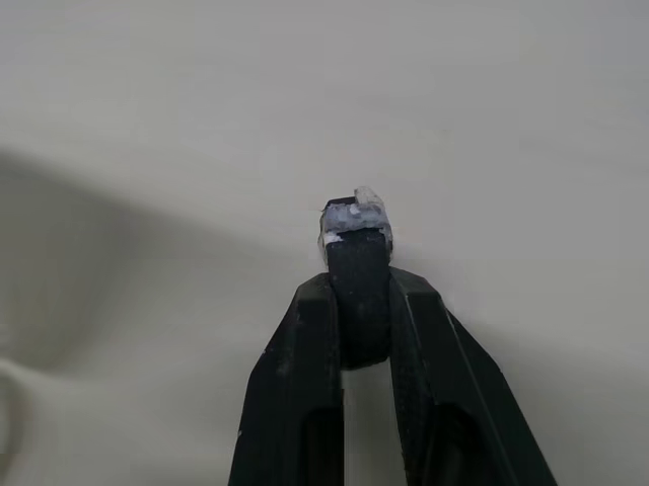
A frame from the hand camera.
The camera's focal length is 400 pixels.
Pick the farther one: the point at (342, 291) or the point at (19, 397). My answer is the point at (19, 397).
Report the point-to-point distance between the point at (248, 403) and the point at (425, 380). ~28 millimetres
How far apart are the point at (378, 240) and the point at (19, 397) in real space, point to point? About 107 millimetres.
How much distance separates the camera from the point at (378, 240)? Maybe 91 millimetres.
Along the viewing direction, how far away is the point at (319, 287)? Close to 86 millimetres.
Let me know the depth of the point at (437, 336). Depth: 68 millimetres.
